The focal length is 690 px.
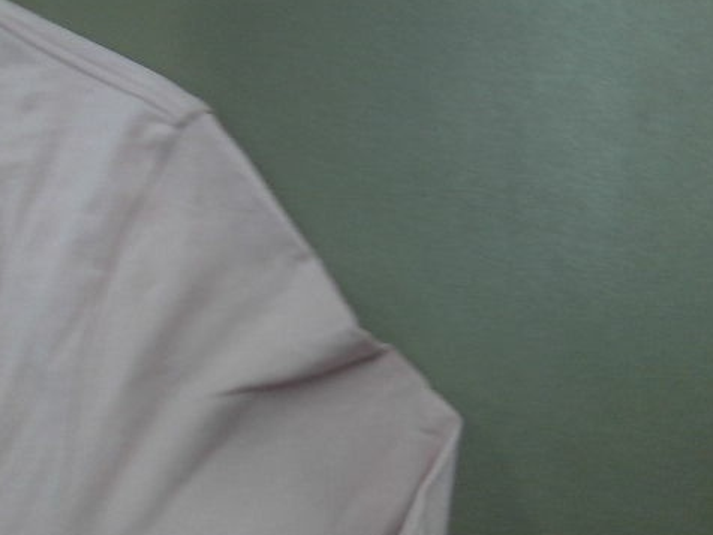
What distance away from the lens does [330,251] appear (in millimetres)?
220

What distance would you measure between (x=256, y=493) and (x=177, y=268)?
0.246 ft

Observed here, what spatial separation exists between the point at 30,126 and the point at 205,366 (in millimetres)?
108

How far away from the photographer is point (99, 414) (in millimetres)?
212

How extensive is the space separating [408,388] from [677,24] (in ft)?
0.481

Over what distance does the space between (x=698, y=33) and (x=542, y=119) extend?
5.7 cm

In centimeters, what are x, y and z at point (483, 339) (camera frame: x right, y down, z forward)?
(3.8, 2.2, 21.0)

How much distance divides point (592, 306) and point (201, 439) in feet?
0.409

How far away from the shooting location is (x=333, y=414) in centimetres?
20.8

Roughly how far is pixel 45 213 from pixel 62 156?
21 mm

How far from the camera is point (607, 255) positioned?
0.213 m

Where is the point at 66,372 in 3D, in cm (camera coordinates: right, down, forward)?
(-9.2, 3.3, 21.6)

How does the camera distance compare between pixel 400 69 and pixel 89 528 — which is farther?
pixel 400 69

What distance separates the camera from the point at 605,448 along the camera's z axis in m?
0.200

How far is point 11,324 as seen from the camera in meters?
0.221

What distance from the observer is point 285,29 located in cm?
24.1

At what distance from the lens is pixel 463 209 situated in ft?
0.723

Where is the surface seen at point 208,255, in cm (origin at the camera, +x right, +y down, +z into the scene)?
(-4.8, -0.4, 22.3)

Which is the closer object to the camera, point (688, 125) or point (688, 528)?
point (688, 528)

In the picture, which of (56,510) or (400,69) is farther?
(400,69)

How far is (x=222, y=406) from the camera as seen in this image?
8.29 inches
